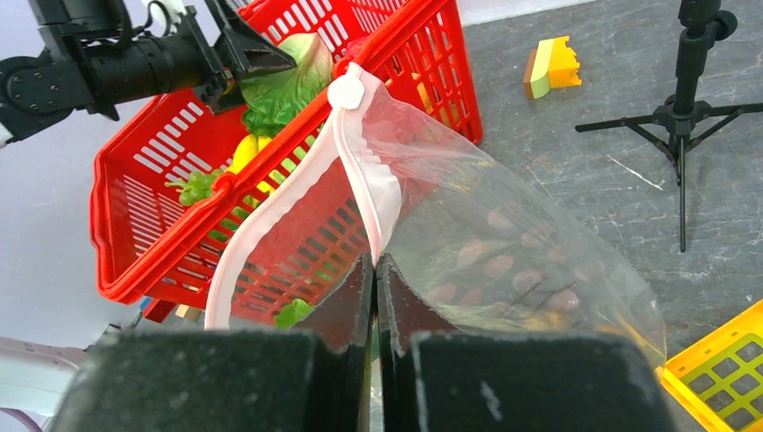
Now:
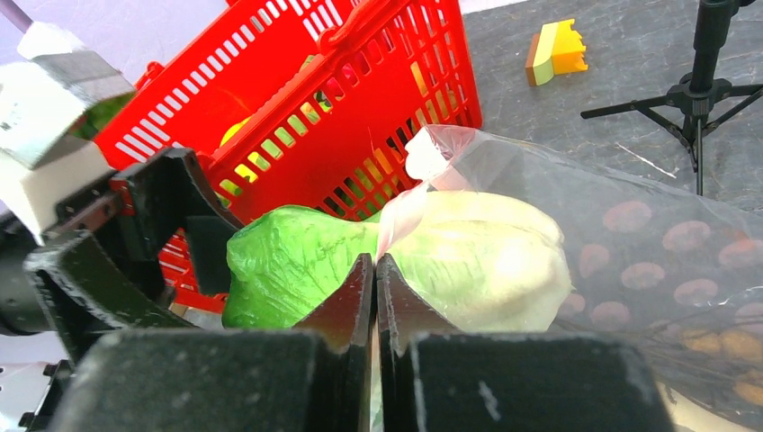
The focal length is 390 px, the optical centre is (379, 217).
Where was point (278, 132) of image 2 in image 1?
[296, 151]
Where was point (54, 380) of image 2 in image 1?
hidden
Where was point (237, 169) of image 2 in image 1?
[259, 186]
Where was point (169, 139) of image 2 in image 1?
[184, 150]
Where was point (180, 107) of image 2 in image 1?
[194, 120]
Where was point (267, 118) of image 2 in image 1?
[290, 138]
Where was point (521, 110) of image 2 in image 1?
[519, 122]
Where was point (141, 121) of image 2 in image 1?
[157, 134]
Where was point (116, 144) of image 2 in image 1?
[134, 156]
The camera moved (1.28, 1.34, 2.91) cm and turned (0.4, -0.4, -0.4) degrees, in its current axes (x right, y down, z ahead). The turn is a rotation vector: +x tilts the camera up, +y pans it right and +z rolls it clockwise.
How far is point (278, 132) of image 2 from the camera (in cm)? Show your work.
In image 1: (296, 151)
Lens distortion: small
Without the rotation = (296, 151) rotated by (-0.4, 0.4, 0.4) degrees = (299, 153)
Parallax in x = 299 - 278 = 21 px
Pixels from centre = 299 - 379 = -80 px
Depth = (focal length * move right - pixels from centre * move ahead) / parallax = (390 * 1.28 - (-80) * 2.91) / 21 = (499.2 - (-232.8)) / 21 = 732 / 21 = 34.9 cm
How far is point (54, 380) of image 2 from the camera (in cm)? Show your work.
In image 1: hidden, so can't triangulate
Depth ~ 40.0 cm
